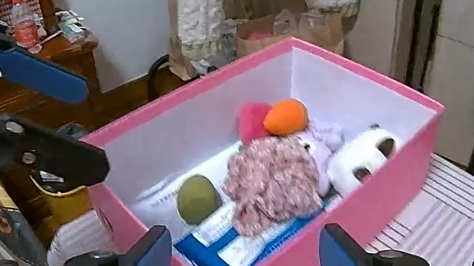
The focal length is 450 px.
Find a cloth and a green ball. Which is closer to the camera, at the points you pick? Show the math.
Cloth: at (272, 184), depth ≈ 39.2 cm
Green ball: at (197, 197), depth ≈ 43.3 cm
Compare the depths: 39.2 < 43.3
Closer: cloth
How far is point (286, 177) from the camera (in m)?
0.40
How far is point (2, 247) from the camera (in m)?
0.80
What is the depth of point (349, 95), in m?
0.49
